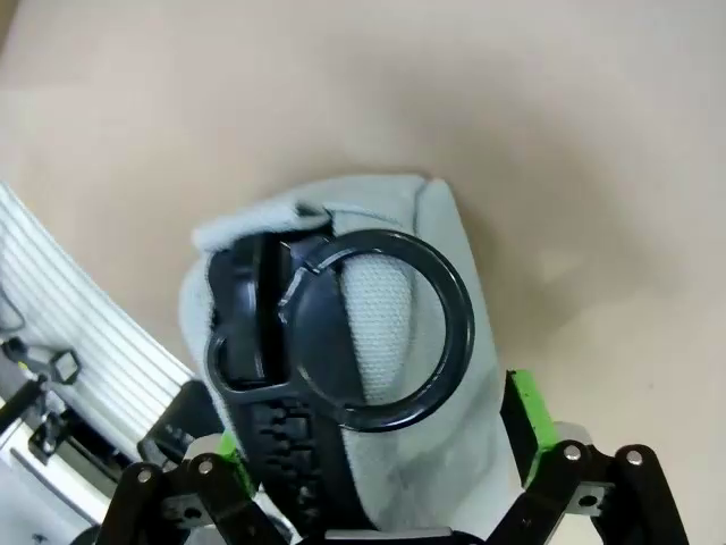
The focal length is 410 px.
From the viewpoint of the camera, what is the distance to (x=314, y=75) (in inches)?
5.30

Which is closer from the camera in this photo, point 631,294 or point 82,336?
point 631,294

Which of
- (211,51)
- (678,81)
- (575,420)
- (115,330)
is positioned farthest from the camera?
(115,330)

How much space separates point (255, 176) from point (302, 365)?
99 millimetres

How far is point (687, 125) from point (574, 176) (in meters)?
0.05

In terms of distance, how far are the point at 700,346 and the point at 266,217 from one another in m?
0.19

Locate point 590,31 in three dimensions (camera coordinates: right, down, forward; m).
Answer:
(0.077, -0.084, 0.106)

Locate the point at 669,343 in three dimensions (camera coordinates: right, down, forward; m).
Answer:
(0.137, 0.028, 0.148)

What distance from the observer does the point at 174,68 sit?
5.61 inches

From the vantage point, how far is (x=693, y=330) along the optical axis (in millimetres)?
142

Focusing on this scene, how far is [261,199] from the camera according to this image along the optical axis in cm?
16.1

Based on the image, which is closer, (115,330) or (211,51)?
(211,51)

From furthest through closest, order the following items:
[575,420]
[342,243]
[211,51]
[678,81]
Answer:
[575,420], [211,51], [678,81], [342,243]

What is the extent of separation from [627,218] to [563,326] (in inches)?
2.03

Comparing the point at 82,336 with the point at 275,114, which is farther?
the point at 82,336

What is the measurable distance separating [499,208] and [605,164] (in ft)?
0.14

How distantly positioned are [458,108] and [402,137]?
23 millimetres

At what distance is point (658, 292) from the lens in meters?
0.14

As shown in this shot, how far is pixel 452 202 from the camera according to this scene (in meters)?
0.13

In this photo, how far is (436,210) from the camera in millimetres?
116

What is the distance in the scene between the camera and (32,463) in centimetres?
52.0

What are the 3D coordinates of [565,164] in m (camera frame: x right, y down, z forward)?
(0.071, -0.041, 0.129)

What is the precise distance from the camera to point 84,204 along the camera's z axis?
0.18 meters
